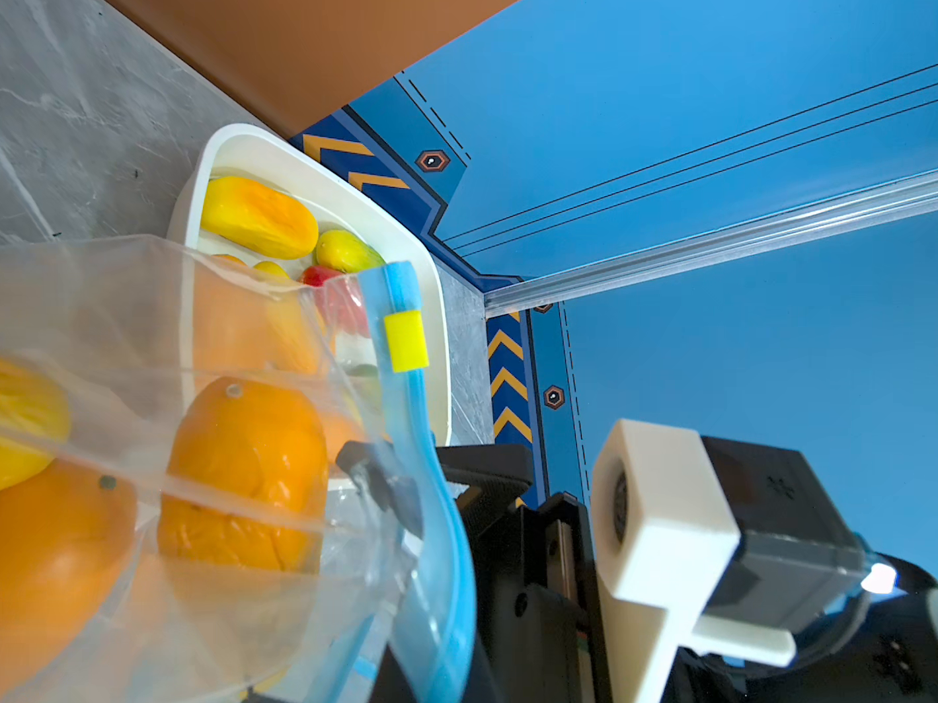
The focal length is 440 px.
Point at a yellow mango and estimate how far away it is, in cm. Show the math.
Position in the image: (252, 215)
Endpoints: (247, 247), (273, 189)
Span in pixels = √((273 − 247)² + (247 − 189)²) = 64 px
Actual span ≈ 5.6 cm
Distance from the camera = focal length × actual span / span in pixels = 440 × 5.6 / 64 = 38.5 cm
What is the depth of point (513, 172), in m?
0.630
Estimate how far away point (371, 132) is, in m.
0.547
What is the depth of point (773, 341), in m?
0.751
